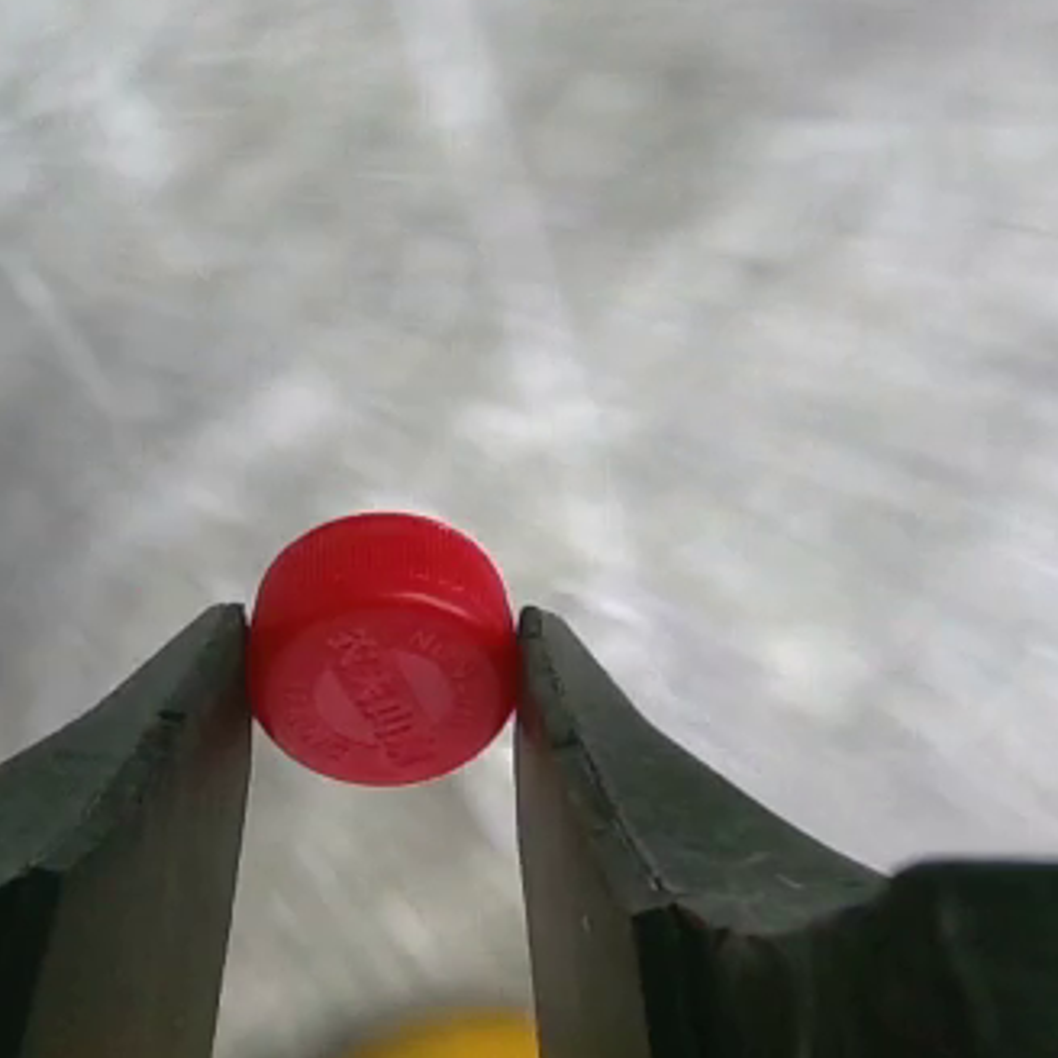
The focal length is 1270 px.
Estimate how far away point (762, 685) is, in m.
0.291
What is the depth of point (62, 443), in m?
0.220
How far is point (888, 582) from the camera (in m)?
0.284
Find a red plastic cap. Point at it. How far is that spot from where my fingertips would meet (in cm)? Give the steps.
Where the fingertips would meet: pixel (378, 641), depth ~ 14.9 cm
Red plastic cap: pixel (382, 633), depth ~ 13.6 cm
Forward = object depth - fingertip depth = 13.6 - 14.9 = -1.3 cm
Right of the fingertips ~ 0.1 cm
Down from the fingertips ~ -0.2 cm
Distance = sqrt(forward**2 + right**2 + down**2) = sqrt((-1.3)**2 + 0.1**2 + (-0.2)**2) = 1.3 cm
